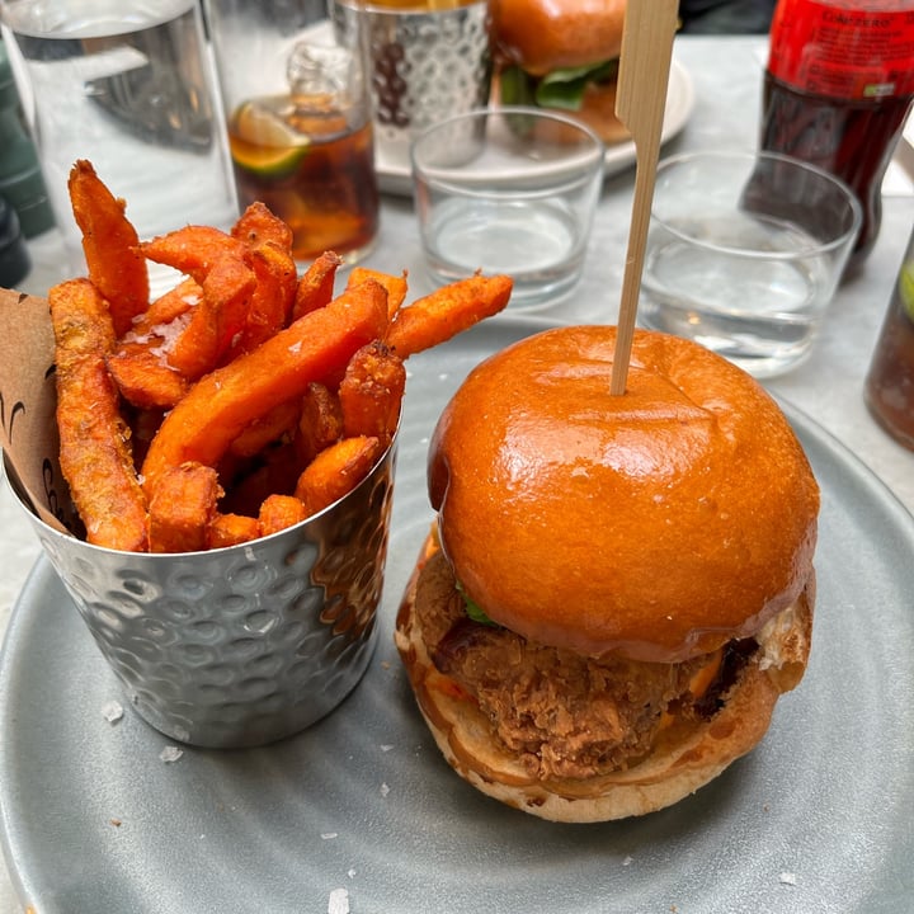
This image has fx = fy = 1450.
> Quick check: the burger at x=608, y=574 wider than 20 cm?
No.
> How far is the sweet potato fry at x=94, y=422 away from the white plate at x=613, y=154 in centimeters? Leave out the unit.
36.1
> Estimate the sweet potato fry at x=94, y=422's real width, not how big it looks in the image. Use centimeters. Leave out the unit.
1.5
> Say which is nearer to the lens: the white plate at x=613, y=154 or the bottom bun at x=635, y=782.
bottom bun
